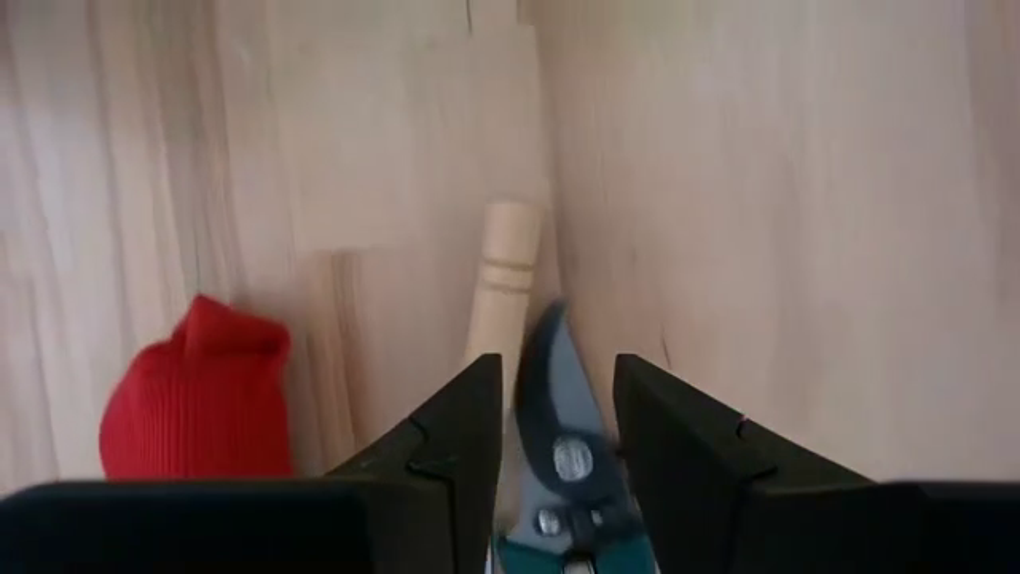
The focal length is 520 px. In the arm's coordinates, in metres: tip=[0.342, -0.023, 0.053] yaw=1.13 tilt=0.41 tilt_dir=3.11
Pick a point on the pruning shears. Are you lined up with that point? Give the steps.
Pruning shears: at (549, 391)
Going straight down, the gripper lands at: (576, 354)
Error right in the picture ≈ -0.009 m
Error up in the picture ≈ -0.012 m
Picture right, in the arm's axes = (cos(yaw), sin(yaw)) = (cos(1.13), sin(1.13)) = (0.427, 0.904)
Picture up, in the arm's axes = (-sin(yaw), cos(yaw)) = (-0.904, 0.427)
Move = error right × picture right + error up × picture up = -0.009 × (0.427, 0.904) + (-0.012) × (-0.904, 0.427) = (0.007, -0.013) m
Goal = tip + move = (0.342, -0.023) + (0.007, -0.013) = (0.349, -0.036) m
Length of the move = √(0.007² + (-0.013)²) = 0.015 m
Lined up (within 0.02 m)? 0.015 < 0.02, so yes
